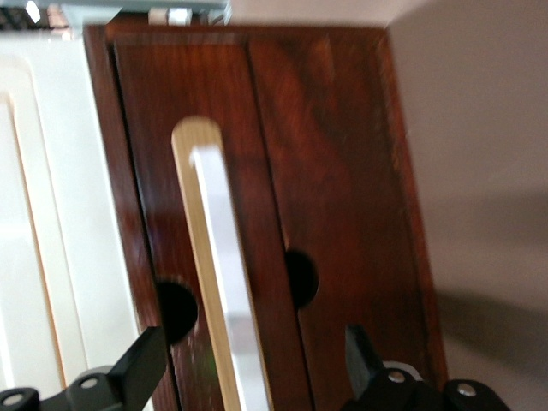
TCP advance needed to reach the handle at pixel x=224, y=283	0.6 centimetres
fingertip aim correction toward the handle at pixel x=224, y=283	1.4 centimetres left, 1.4 centimetres up
